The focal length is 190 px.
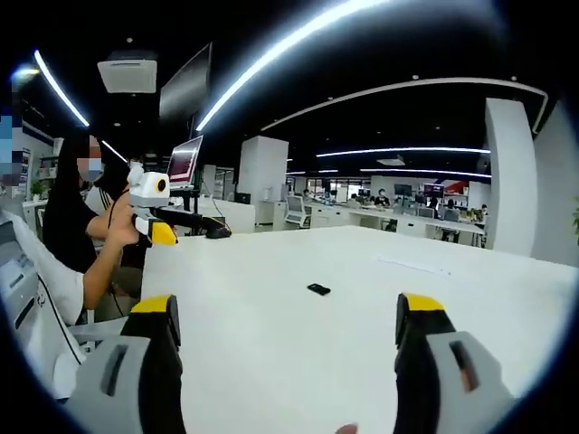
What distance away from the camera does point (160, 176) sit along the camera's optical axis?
27.7 cm

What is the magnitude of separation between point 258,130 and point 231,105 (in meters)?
1.328

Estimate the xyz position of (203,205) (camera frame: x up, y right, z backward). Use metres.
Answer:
(0.120, -1.011, -2.087)

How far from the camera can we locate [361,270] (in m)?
0.455

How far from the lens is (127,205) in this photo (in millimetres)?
251

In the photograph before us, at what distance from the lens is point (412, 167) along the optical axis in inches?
173.15

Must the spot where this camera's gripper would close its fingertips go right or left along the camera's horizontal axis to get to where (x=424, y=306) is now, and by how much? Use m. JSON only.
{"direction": "right", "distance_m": 0.061}

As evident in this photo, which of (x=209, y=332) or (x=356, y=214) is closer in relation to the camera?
(x=209, y=332)

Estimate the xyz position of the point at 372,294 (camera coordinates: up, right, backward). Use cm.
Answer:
(-15.7, 16.6, -33.2)

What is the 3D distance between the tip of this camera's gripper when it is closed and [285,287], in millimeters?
241

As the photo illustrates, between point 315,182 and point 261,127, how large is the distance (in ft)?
7.465

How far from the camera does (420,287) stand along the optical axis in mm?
335

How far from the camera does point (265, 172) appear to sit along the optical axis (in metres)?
4.950

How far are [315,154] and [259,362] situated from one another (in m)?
5.762

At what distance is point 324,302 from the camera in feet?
0.996

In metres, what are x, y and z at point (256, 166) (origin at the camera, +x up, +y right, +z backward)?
(1.279, -0.846, -4.810)

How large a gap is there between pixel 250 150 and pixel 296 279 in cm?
517.4

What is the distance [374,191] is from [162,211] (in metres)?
5.613

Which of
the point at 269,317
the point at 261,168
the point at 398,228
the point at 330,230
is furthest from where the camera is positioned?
the point at 261,168

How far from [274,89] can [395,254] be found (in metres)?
3.242

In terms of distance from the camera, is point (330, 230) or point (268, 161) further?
point (268, 161)

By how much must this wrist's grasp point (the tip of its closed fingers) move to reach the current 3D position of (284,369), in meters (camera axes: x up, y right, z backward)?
(-0.101, -0.016, -0.020)

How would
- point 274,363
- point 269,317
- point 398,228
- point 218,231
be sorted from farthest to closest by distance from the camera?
1. point 398,228
2. point 218,231
3. point 269,317
4. point 274,363

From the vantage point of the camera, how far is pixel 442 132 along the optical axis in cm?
271.9

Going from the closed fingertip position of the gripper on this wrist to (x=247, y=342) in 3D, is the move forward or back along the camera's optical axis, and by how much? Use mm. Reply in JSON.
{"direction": "forward", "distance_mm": 58}

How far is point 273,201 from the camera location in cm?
476.3

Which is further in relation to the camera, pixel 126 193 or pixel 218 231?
pixel 218 231
